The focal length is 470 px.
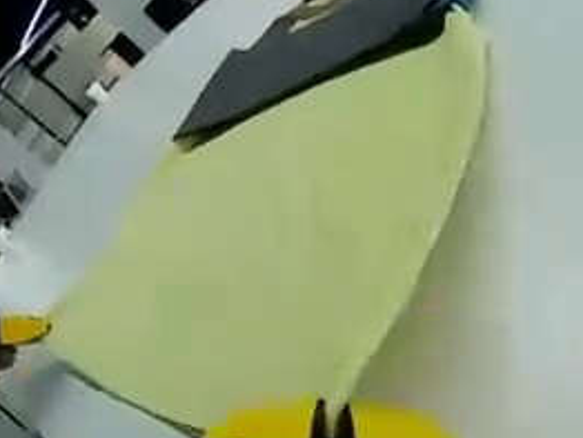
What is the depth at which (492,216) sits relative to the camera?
0.519ft

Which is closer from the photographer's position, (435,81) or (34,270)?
(435,81)

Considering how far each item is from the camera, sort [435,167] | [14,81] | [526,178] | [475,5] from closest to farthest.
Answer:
[526,178], [435,167], [475,5], [14,81]

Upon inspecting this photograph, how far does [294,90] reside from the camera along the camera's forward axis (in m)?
0.343

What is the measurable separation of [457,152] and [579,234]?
67mm

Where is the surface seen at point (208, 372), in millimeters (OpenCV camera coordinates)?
(-41, 74, 216)

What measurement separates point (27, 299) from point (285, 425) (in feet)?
2.252

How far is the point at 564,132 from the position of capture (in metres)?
0.154

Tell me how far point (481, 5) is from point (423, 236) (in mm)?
168

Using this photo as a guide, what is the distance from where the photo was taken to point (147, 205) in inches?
16.77

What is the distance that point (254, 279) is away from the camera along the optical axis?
23.3 centimetres

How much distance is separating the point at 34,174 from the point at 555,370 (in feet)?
19.518

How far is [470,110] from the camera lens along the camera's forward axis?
0.191m

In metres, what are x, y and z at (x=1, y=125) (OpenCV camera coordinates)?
(-3.586, -1.054, 4.892)

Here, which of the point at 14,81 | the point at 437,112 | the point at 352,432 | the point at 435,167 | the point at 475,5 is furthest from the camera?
the point at 14,81

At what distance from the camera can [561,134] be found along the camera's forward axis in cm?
15.5

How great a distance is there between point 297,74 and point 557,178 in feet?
0.800

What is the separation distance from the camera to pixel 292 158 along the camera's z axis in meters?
0.280

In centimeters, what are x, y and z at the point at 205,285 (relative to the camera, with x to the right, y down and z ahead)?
(-4.9, 3.8, 26.3)

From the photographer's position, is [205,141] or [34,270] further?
[34,270]

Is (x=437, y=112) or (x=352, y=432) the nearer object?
(x=352, y=432)

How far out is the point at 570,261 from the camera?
0.126m

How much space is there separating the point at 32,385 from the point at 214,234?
12.23 inches
